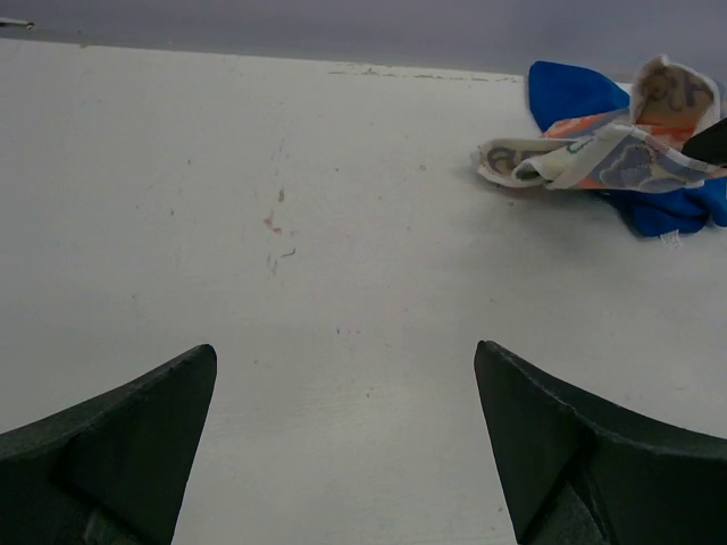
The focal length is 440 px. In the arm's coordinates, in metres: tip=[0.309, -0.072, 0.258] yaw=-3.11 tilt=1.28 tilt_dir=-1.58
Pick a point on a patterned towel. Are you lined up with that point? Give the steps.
Patterned towel: pixel (625, 148)
Where the gripper would land if lowered straight down: (315, 429)
Error right in the image ≈ 0.205 m
Error up in the image ≈ 0.175 m
Image right, in the arm's axes = (cos(yaw), sin(yaw)) = (cos(-3.11), sin(-3.11)) = (-1.000, -0.032)
Image up, in the arm's axes = (-sin(yaw), cos(yaw)) = (0.032, -1.000)
Move = error right * image right + error up * image up = 0.205 * (-1.000, -0.032) + 0.175 * (0.032, -1.000) = (-0.199, -0.182) m
New position = tip + move = (0.309, -0.072) + (-0.199, -0.182) = (0.110, -0.254) m
Length of the move = sqrt((-0.199)^2 + (-0.182)^2) = 0.270 m
Lined up (within 0.02 m)? 0.270 >= 0.02, so no
